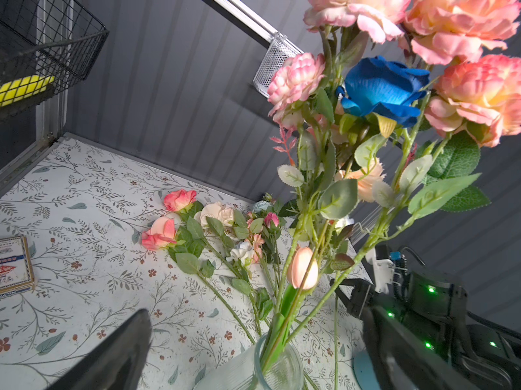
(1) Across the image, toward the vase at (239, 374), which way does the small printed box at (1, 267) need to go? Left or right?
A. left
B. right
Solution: B.
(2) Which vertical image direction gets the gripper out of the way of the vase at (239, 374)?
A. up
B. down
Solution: A.
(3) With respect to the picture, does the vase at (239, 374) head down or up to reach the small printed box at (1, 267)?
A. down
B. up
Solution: B.
